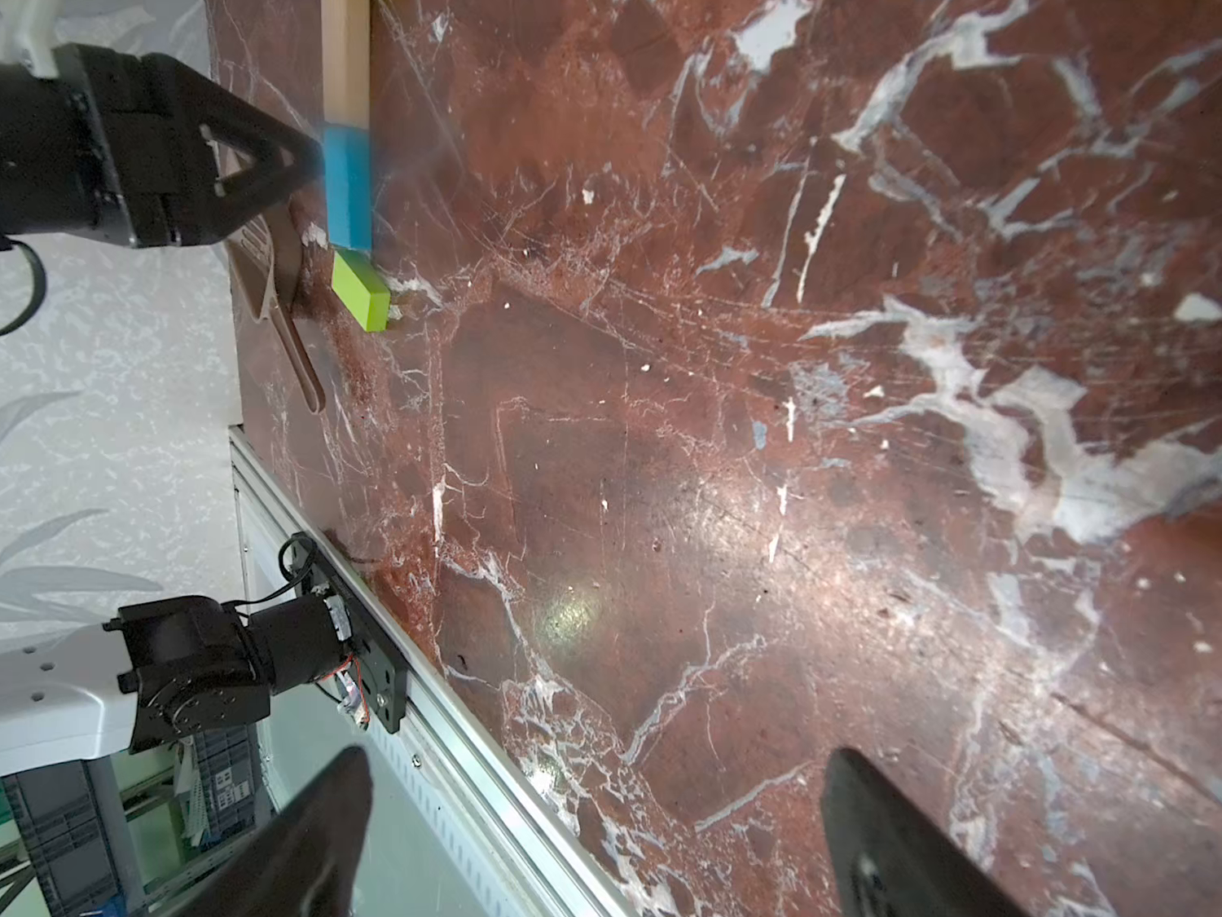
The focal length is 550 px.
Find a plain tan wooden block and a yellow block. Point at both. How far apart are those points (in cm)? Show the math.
Plain tan wooden block: at (343, 2), depth ≈ 28.4 cm
Yellow block: at (359, 284), depth ≈ 32.8 cm
Gap in the image plane ≈ 12.4 cm
Depth gap = 32.8 - 28.4 = 4.4 cm
Straight-line distance = sqrt(gap in the image plane^2 + depth gap^2) = sqrt(12.4^2 + 4.4^2) = 13.2 cm
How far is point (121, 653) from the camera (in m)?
0.355
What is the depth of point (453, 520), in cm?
32.4
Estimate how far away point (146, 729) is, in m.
0.352
